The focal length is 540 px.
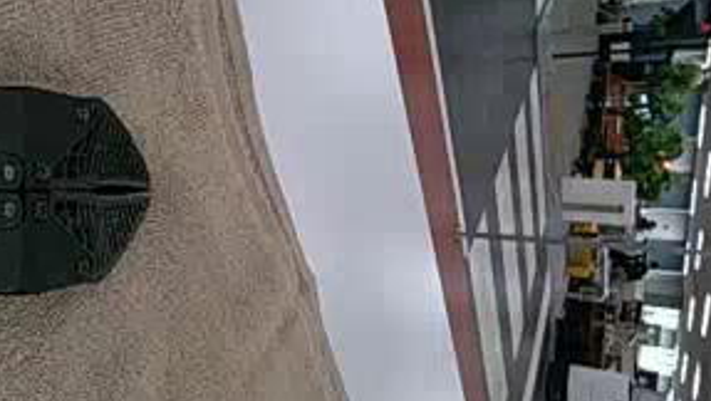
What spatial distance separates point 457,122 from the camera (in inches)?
124.10

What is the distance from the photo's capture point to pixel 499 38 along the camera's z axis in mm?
3920

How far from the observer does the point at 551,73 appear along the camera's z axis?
5.937 meters

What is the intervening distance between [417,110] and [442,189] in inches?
21.73

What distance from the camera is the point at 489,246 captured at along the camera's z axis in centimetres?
392.3

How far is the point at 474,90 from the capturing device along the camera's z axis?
11.254 feet

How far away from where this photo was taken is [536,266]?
563.2cm

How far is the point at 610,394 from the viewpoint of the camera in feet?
25.751

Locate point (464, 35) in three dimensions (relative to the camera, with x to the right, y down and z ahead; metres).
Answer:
(0.638, -0.977, 3.209)

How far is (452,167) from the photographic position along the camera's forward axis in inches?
121.85

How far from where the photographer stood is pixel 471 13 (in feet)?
10.906

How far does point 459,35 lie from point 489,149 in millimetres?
977

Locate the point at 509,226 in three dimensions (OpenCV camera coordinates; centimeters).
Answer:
(122.5, 20.7, 442.8)

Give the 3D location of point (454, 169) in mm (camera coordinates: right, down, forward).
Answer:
(560, -179, 3127)

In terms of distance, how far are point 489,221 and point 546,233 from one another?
2465 millimetres
